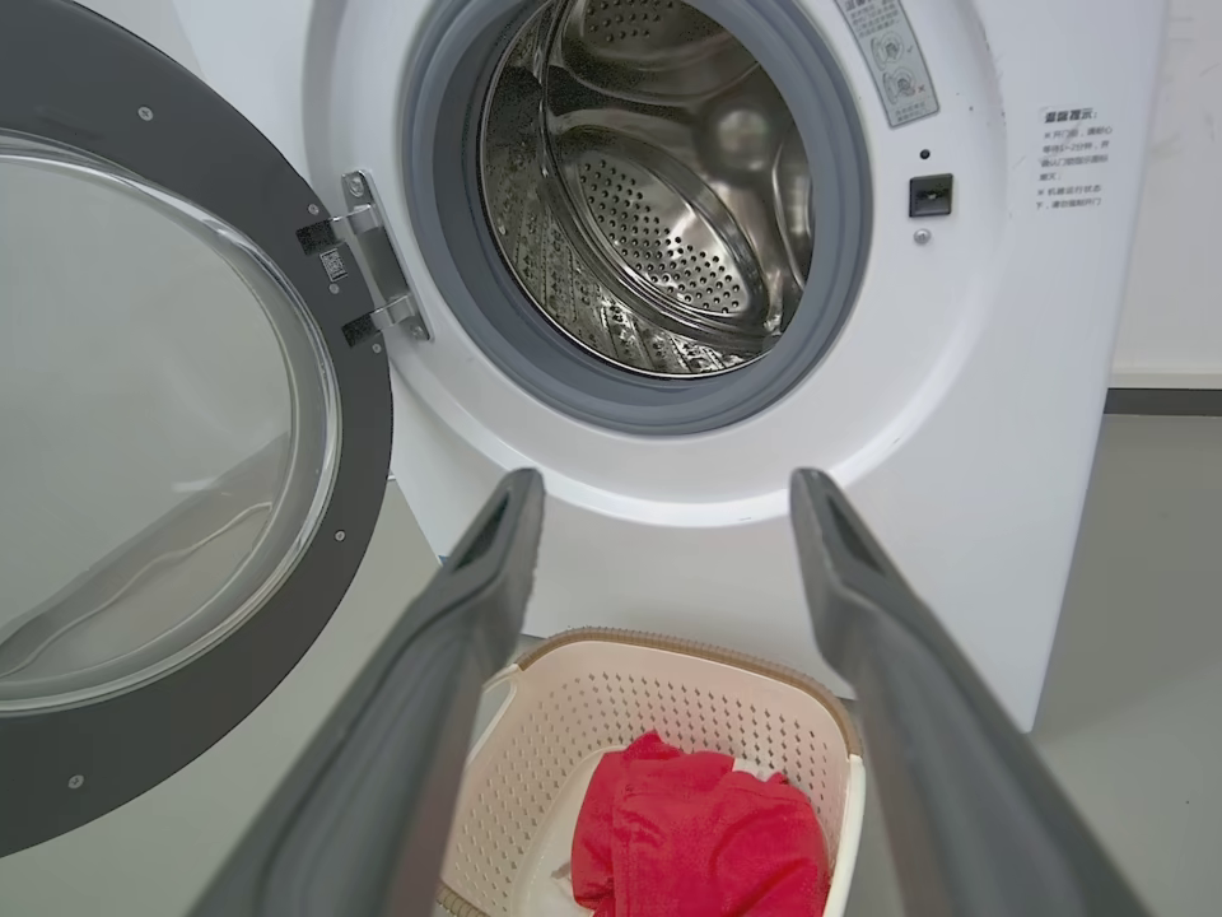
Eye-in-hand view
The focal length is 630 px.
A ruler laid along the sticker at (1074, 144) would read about 5 centimetres.
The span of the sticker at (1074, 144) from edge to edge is 3 centimetres.
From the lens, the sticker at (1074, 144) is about 30 centimetres away.
